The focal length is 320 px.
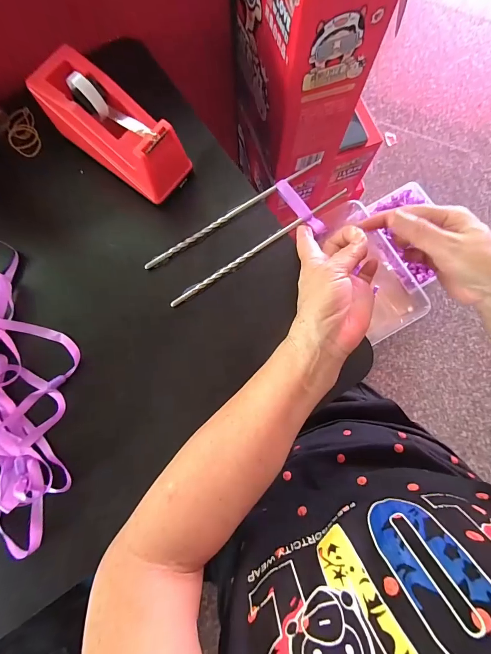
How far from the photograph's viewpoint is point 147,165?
29.9 cm

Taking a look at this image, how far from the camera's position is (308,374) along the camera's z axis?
0.269m

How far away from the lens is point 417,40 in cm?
141.4

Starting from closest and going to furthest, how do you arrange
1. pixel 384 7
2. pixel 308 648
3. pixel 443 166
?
1. pixel 308 648
2. pixel 384 7
3. pixel 443 166

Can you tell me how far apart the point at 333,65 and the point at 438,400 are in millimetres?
1043

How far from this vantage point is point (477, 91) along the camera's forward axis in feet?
4.369

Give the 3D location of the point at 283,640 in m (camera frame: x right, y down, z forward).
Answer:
(0.022, 0.186, 0.190)

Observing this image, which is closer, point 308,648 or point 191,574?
point 308,648

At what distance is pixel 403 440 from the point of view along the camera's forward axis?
38.3 centimetres

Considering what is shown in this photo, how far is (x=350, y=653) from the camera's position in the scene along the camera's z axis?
0.177 m

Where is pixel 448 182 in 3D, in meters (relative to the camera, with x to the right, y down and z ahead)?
(0.775, -0.551, 1.222)

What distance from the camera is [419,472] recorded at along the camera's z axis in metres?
0.305

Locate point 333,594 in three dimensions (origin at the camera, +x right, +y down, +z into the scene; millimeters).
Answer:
(56, 169, 201)

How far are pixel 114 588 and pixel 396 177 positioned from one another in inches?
56.50

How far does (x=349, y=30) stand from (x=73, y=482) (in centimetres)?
51.7

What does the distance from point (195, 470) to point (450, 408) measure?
1095 millimetres

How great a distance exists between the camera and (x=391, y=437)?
1.265ft

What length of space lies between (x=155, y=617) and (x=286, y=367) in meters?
0.191

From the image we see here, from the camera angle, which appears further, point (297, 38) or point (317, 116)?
point (317, 116)

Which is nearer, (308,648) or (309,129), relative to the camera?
(308,648)

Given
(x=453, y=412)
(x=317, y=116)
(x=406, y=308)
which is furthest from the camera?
(x=453, y=412)

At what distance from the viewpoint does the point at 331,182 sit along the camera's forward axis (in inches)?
24.98

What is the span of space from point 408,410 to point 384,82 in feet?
4.419
